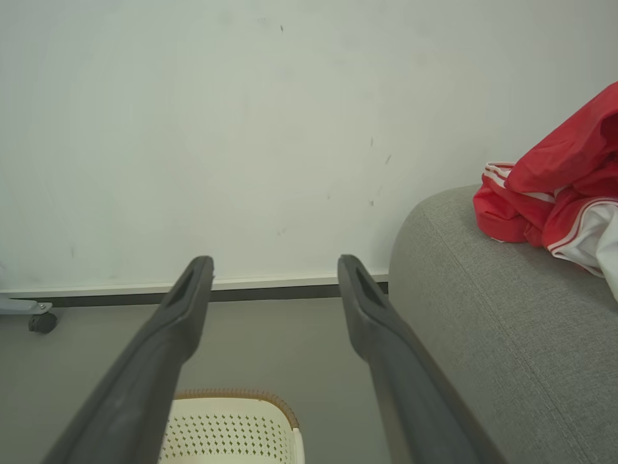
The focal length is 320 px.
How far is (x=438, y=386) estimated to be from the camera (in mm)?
65

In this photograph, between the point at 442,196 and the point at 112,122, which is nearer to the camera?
the point at 442,196

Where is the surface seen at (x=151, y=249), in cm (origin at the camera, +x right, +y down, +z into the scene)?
(-39.1, 4.2, 74.3)

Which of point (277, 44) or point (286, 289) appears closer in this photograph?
point (277, 44)

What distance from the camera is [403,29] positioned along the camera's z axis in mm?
536

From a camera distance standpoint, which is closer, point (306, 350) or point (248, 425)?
point (248, 425)

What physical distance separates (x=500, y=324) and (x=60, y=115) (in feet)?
2.69

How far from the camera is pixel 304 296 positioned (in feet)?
2.60

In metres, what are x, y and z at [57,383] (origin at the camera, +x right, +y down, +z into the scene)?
(-0.566, 0.338, 0.618)

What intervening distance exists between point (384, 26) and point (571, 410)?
566mm

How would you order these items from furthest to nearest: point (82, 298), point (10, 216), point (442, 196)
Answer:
point (82, 298), point (10, 216), point (442, 196)

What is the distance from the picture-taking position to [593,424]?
0.20 metres

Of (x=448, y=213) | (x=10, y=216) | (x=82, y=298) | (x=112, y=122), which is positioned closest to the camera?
(x=448, y=213)

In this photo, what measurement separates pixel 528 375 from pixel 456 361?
8.0cm

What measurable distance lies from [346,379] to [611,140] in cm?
52.6

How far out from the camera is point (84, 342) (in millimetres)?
715

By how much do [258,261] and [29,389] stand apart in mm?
593

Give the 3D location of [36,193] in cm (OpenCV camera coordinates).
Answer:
(-64.3, -9.5, 68.0)

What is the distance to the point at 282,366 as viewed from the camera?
632mm

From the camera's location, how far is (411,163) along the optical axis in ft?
2.08

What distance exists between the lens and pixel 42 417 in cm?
54.9

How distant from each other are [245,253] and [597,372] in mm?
638

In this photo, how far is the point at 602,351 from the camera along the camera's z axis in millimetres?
229
